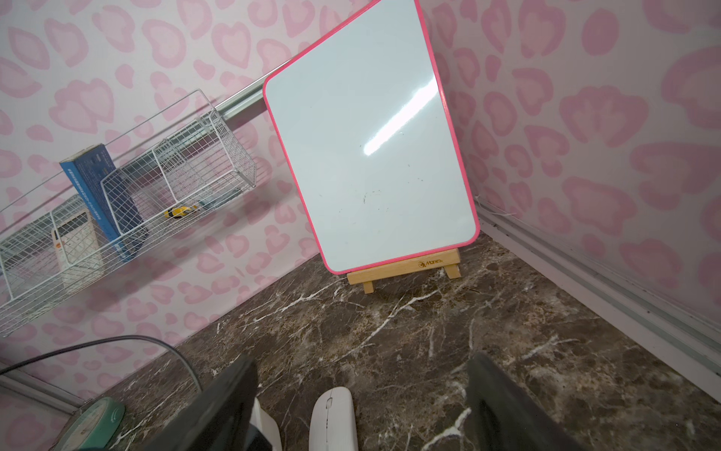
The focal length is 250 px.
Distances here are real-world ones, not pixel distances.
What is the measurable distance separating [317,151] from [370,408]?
1.205ft

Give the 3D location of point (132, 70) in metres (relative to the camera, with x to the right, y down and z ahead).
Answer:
(-0.428, -0.277, 0.479)

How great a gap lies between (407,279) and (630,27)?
14.91 inches

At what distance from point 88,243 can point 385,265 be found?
57.9 centimetres

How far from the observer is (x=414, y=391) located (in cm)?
32.0

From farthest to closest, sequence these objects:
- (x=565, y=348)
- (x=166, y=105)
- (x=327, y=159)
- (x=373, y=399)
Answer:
(x=166, y=105), (x=327, y=159), (x=373, y=399), (x=565, y=348)

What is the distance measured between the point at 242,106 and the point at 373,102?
293 millimetres

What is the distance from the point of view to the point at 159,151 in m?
0.512

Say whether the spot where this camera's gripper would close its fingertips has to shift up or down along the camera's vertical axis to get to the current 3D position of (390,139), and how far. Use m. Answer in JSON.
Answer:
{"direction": "up", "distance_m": 0.174}

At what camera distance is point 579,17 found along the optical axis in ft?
0.834

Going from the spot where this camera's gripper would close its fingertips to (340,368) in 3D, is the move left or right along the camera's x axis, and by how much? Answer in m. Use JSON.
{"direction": "left", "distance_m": 0.027}

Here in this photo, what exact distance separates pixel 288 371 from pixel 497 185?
0.516m

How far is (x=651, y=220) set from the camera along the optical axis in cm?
28.6

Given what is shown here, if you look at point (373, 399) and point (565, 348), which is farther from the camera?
point (373, 399)

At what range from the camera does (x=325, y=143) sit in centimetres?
42.4

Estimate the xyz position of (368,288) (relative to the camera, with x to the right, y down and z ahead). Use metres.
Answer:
(0.020, 0.108, 0.471)

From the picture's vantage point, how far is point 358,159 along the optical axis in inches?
16.20

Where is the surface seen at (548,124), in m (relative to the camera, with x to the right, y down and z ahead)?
(0.261, -0.130, 0.344)

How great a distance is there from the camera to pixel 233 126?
54.6cm

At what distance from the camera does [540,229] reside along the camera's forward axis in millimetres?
457

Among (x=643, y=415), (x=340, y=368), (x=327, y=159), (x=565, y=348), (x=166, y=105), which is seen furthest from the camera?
(x=166, y=105)

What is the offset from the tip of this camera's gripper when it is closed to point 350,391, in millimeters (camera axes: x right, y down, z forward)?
(-11, 169, 264)

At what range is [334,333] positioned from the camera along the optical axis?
0.451 m

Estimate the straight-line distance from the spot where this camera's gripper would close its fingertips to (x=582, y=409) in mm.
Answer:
278

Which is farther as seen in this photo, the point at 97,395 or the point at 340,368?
the point at 97,395

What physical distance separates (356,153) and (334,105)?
78 mm

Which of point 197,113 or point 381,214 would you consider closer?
point 381,214
